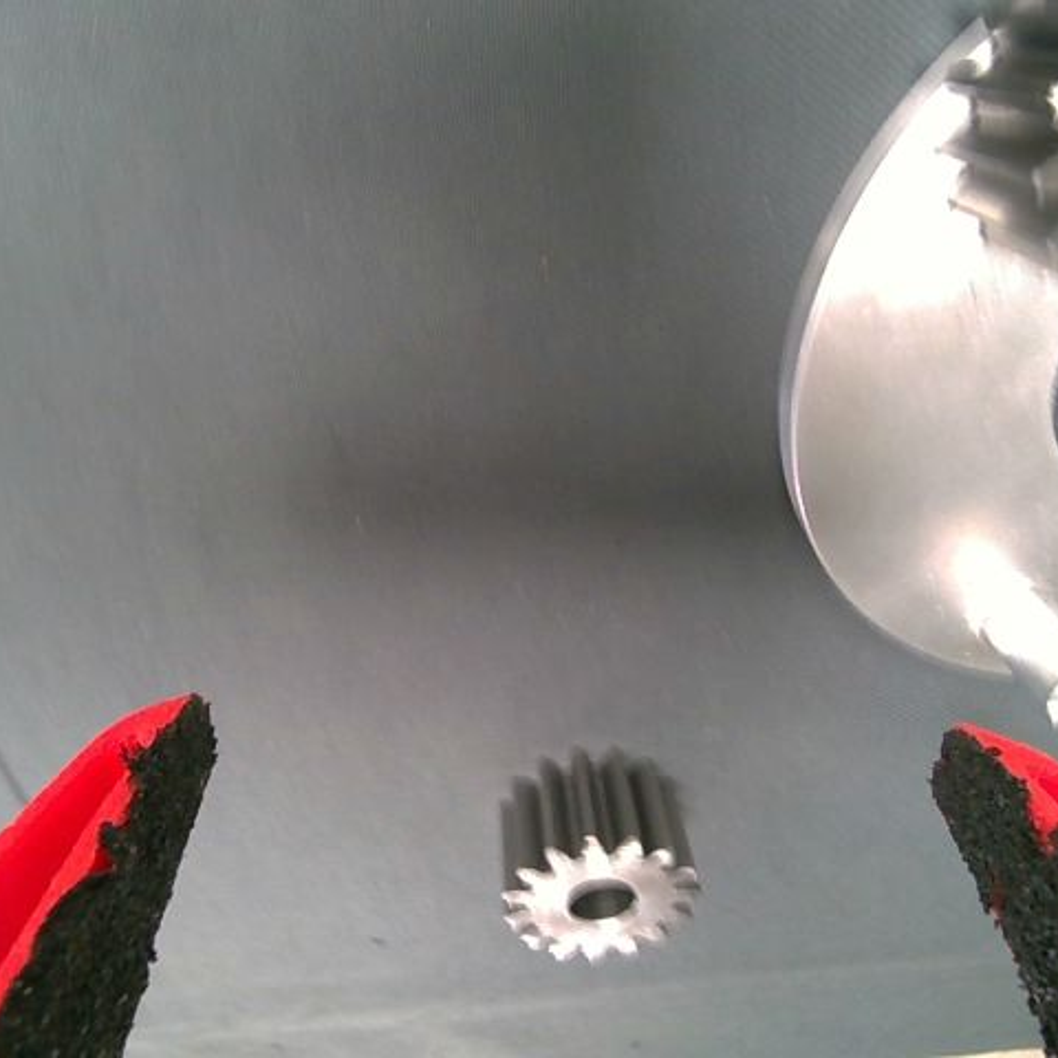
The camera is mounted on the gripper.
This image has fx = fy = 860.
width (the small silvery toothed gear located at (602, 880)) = 3.9 cm.
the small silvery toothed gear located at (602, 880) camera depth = 17.8 cm.
